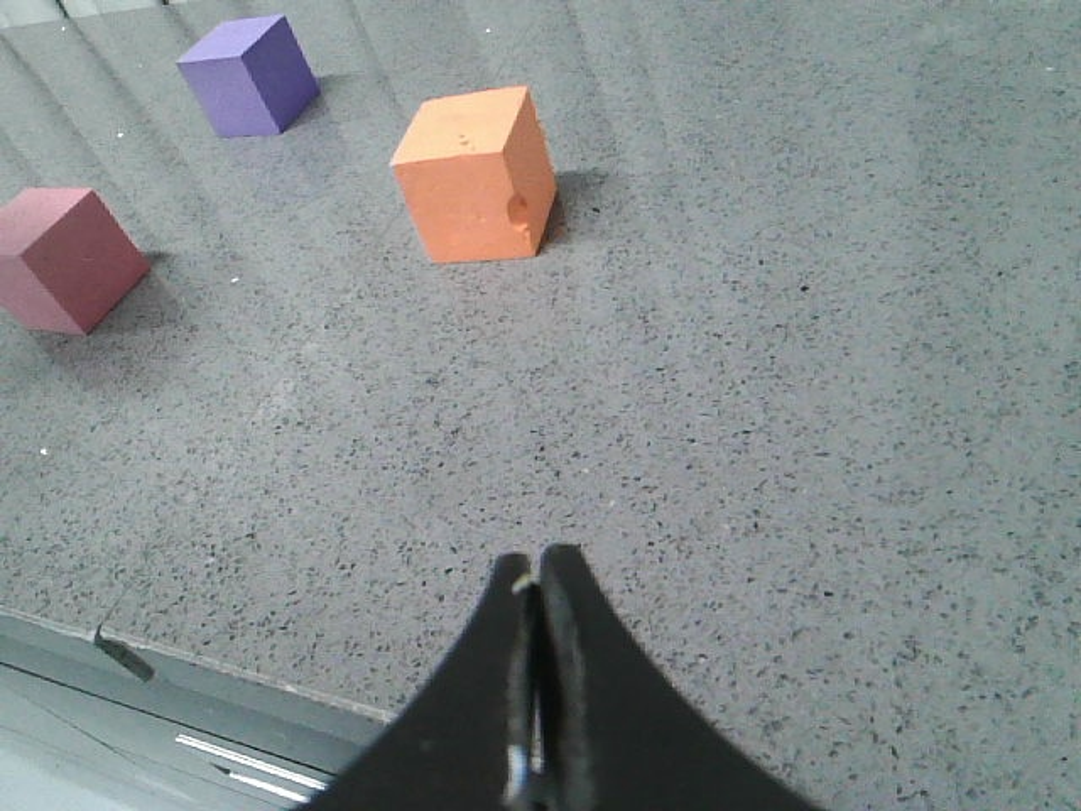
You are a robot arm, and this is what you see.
1. If you walked around to the far side and faced the camera, would the purple cube located at (249, 76) be on your left or right relative to the pink cube located at (70, 261)?
left
2. Which way, right or left, should the view swing so the shot moves off the purple cube located at (249, 76) and onto the orange cube located at (470, 164)?
right
3. Pick the item nearer the photo's left edge: the orange cube located at (470, 164) or the pink cube located at (70, 261)?
the pink cube
4. Scanning the photo from top to bottom, which of the pink cube located at (70, 261) or the purple cube located at (249, 76) would you reach last?
the pink cube
